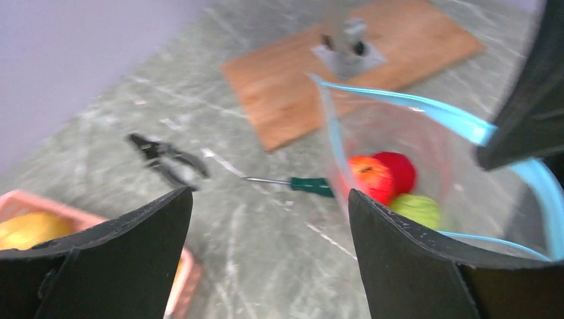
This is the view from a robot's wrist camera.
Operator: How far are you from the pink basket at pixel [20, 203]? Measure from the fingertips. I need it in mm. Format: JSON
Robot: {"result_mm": 428}
